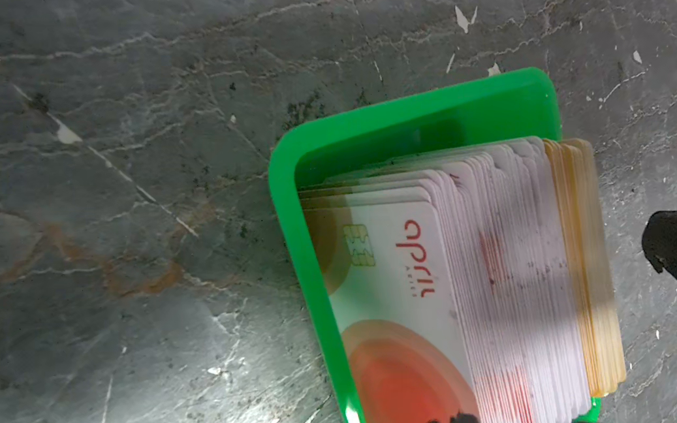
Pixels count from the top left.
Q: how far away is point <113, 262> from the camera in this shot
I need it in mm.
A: 129mm
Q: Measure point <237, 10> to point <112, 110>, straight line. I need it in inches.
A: 1.6in
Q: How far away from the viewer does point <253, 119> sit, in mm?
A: 138mm
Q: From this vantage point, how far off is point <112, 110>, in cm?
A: 12.6cm
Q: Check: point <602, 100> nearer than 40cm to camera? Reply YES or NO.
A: YES
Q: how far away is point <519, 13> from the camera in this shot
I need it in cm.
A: 17.3cm
